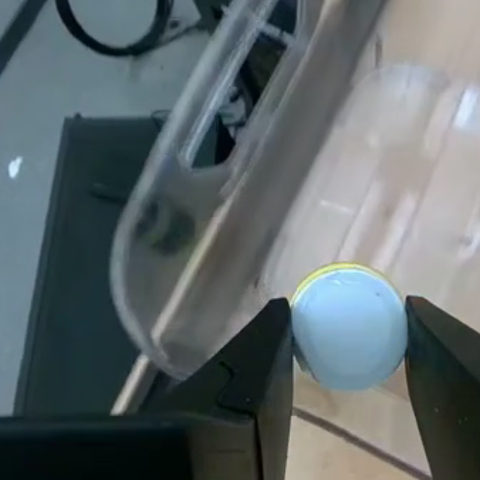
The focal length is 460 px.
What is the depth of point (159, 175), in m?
0.121
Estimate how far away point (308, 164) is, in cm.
21.5
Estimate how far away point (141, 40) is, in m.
1.182
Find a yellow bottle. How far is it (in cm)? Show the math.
Position in the image: (348, 327)
Edges: (343, 263), (356, 389)
Size in the image = √((356 - 343)² + (389 - 263)²) = 127 px
Actual size ≈ 2.6 cm
Depth = focal length × actual size / size in the image = 460 × 2.6 / 127 = 9.4 cm
